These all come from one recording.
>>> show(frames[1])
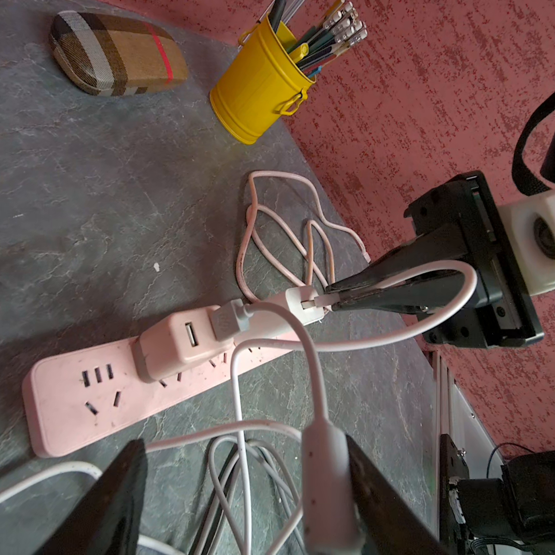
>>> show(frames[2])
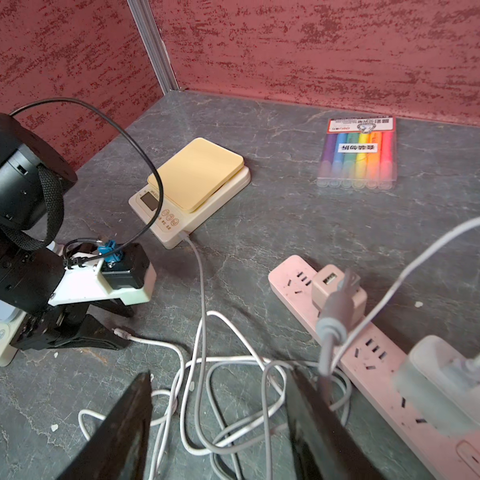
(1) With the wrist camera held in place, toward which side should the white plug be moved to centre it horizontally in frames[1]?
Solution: right
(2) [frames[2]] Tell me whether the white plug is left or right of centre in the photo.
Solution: right
